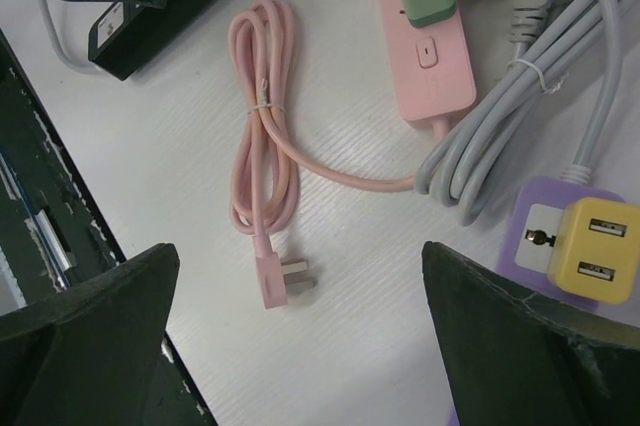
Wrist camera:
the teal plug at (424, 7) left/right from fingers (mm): right: 68
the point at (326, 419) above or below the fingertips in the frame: below
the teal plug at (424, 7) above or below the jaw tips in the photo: above
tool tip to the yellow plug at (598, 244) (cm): 12
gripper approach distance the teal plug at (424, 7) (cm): 15
